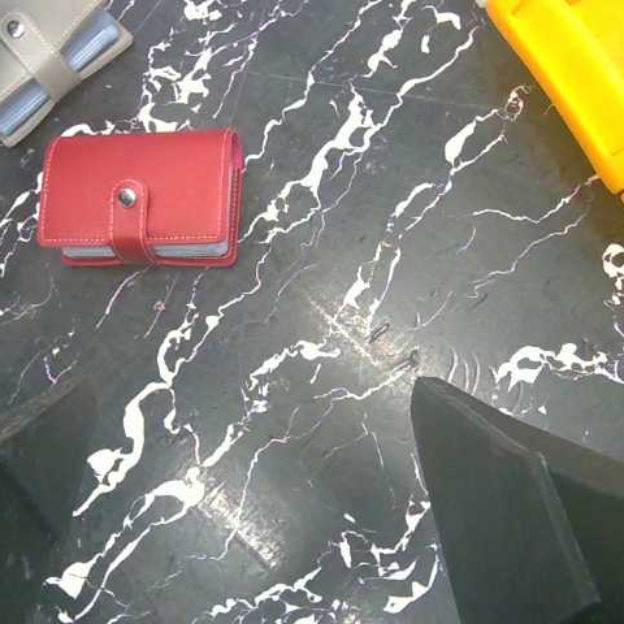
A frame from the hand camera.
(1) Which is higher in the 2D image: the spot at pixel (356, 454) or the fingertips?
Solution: the fingertips
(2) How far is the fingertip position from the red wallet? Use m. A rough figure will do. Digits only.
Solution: 0.18
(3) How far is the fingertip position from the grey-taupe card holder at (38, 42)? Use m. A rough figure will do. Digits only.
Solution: 0.28
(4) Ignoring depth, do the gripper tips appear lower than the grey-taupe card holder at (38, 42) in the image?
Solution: yes
